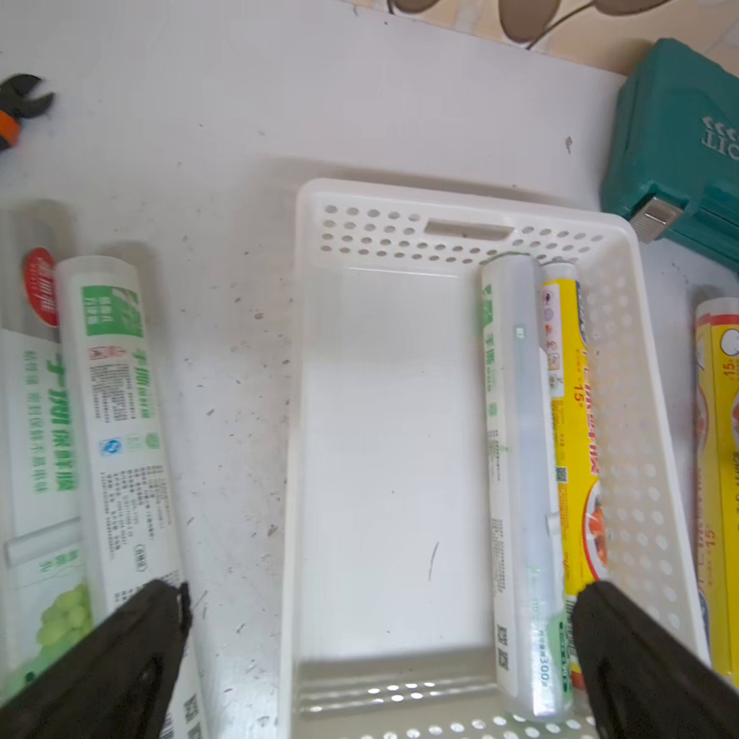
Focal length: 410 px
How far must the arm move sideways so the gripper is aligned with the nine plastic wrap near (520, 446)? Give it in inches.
4.0 inches right

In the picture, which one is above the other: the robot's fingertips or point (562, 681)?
the robot's fingertips

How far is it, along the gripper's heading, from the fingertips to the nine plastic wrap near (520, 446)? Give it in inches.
7.0 inches

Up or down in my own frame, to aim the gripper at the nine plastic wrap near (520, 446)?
down

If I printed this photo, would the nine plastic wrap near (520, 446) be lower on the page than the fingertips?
no

